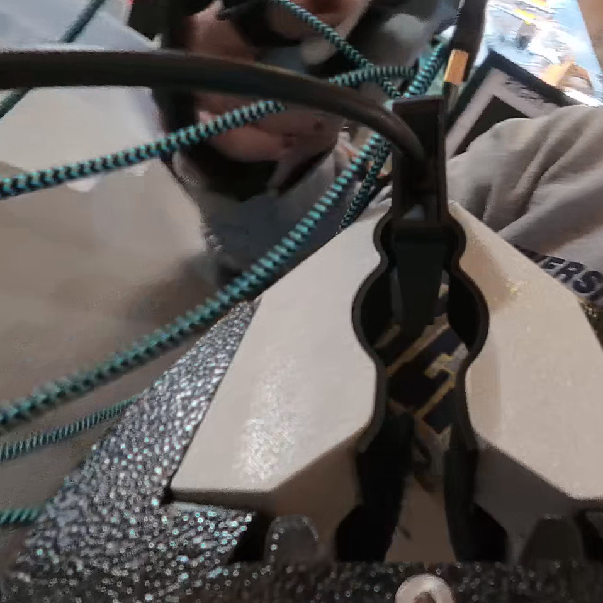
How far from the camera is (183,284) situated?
12.66 inches

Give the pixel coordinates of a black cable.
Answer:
(77, 70)

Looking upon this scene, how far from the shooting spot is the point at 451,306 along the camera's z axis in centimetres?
10.5

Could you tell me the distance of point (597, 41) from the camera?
3722 mm

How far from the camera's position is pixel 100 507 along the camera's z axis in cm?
7.2

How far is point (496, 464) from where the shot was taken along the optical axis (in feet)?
0.218

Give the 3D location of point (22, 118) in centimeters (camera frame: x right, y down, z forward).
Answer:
(-14.5, -10.4, 31.5)

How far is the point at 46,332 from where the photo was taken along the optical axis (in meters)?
0.226

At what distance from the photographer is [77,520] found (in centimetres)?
7.1

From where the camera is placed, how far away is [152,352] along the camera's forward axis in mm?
120

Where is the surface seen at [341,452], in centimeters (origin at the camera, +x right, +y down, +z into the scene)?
(0.7, 2.0, 7.1)
